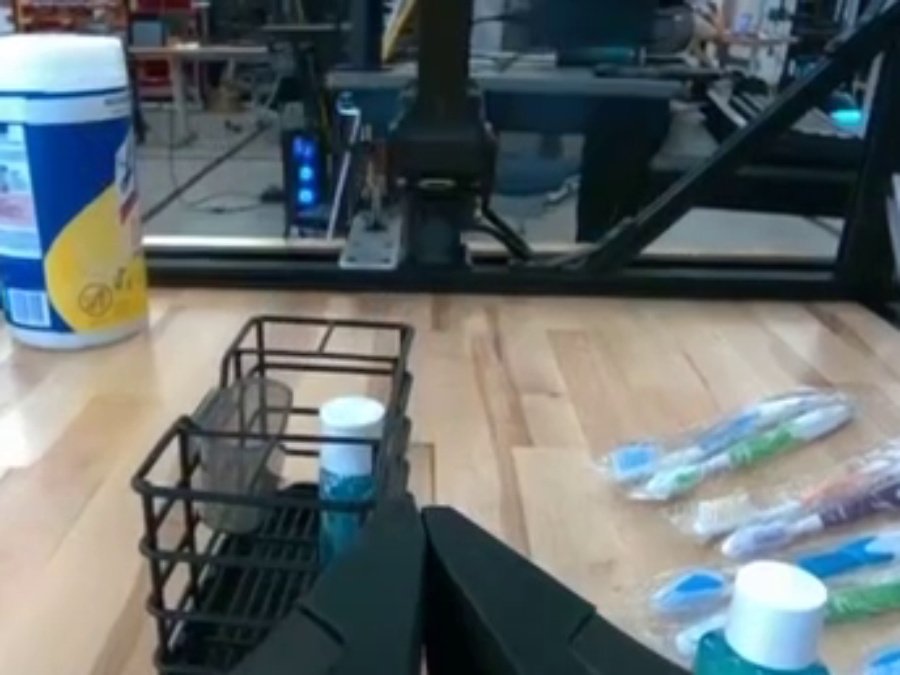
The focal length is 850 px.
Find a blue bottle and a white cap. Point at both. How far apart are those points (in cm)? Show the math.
Blue bottle: at (757, 657), depth ≈ 23.9 cm
White cap: at (780, 595), depth ≈ 23.4 cm
Offset in the image plane ≈ 1.9 cm
Depth offset = 23.9 − 23.4 = 0.5 cm
Total distance = √(offset in the image plane² + depth offset²) = √(1.9² + 0.5²) = 2.0 cm
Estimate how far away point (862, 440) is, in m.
0.507
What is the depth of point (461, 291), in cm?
75.1
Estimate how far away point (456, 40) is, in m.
0.636
